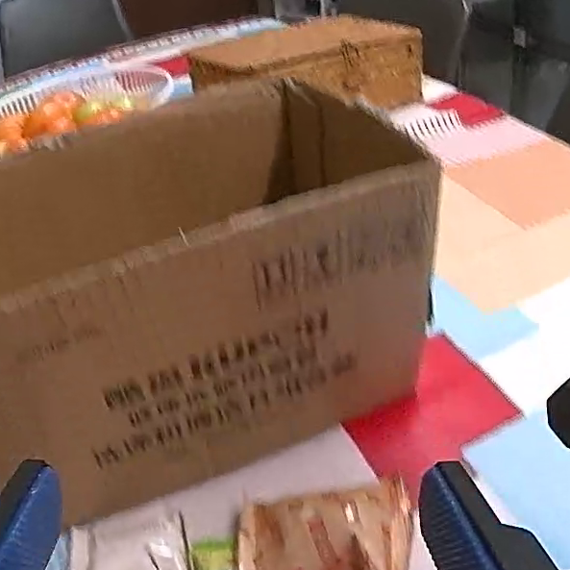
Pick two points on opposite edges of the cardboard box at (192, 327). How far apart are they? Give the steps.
Physical span ≈ 20.0 cm
Endpoints: (127, 121), (236, 466)
Span in pixels = √((236 − 127)² + (466 − 121)²) = 362 px
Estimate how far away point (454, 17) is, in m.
0.740
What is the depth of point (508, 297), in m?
0.387
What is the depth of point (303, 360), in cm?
27.2
